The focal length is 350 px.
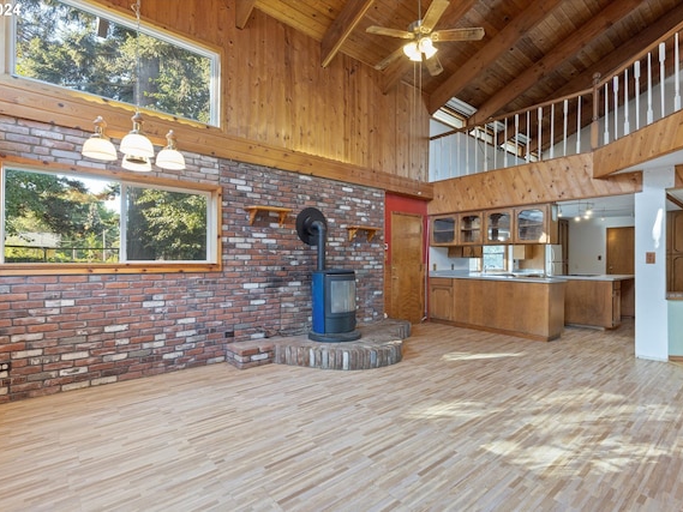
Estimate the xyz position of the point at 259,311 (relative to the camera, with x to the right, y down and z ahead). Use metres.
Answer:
(-1.03, 0.70, 4.53)

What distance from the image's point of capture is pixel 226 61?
4268 millimetres

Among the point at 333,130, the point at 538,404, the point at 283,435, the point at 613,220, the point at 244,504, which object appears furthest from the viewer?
the point at 613,220

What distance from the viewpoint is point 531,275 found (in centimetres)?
648

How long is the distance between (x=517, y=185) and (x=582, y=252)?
4444 mm

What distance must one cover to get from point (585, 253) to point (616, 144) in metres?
5.23

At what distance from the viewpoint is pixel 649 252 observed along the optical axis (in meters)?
4.30

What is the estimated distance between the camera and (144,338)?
3701 millimetres

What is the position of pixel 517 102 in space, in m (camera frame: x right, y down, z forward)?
(3.84, -3.33, 7.60)

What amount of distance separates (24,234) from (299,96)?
3486 mm

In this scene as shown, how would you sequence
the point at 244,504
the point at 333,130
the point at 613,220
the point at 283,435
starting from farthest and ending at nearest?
1. the point at 613,220
2. the point at 333,130
3. the point at 283,435
4. the point at 244,504

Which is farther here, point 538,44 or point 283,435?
point 538,44

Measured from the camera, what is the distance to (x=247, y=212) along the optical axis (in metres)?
4.44

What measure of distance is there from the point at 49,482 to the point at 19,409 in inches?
54.6

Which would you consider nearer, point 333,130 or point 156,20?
point 156,20

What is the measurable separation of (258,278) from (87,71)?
8.95ft

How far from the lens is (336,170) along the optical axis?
529 cm

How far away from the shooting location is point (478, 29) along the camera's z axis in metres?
3.66

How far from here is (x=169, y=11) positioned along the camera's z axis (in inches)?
153

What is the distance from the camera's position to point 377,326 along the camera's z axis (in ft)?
16.9

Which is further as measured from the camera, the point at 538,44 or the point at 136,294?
the point at 538,44

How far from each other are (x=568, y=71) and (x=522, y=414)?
713 cm

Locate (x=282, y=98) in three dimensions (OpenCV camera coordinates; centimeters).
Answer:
(-78, -211, 478)
